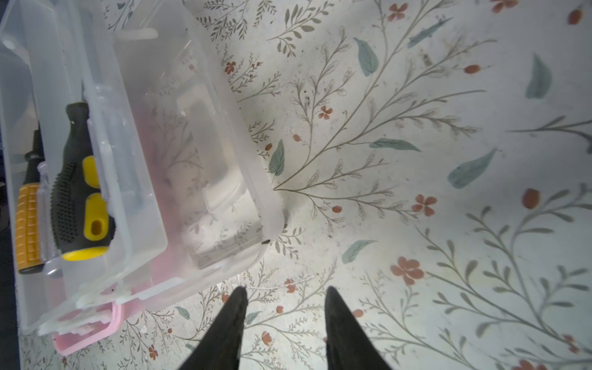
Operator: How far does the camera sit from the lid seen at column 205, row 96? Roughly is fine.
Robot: about 25 centimeters
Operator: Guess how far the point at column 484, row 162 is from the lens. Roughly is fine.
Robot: about 13 centimeters
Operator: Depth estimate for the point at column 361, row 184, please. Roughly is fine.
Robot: about 17 centimeters
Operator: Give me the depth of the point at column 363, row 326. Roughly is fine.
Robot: about 16 centimeters
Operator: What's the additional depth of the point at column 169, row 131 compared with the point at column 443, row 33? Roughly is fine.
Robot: about 12 centimeters
